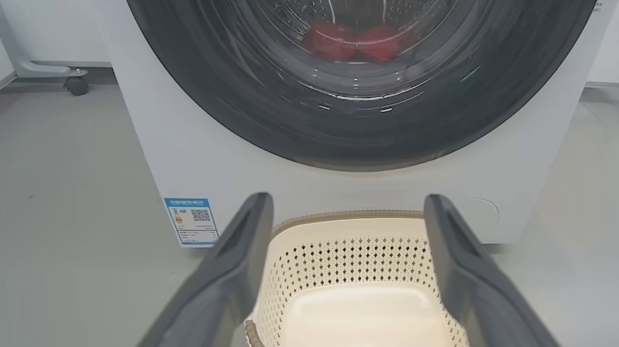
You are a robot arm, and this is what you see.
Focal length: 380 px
Which lies at a shorter distance from the camera: the spot at column 282, row 272 or the spot at column 90, row 261?
Answer: The spot at column 282, row 272
In terms of depth, which comes first from the camera: the spot at column 19, row 11 or the spot at column 395, row 185?
Answer: The spot at column 395, row 185
Find the distance between the spot at column 66, row 84 and the camera. Use m. Round it.
Answer: 1.16 metres
What is the true 3D distance from the spot at column 395, row 185 to the spot at column 90, row 261, in m? Round it.
Answer: 0.52 metres
Distance from the spot at column 231, row 268 to the spot at column 66, row 84, in m? Round it.
Answer: 1.30 metres
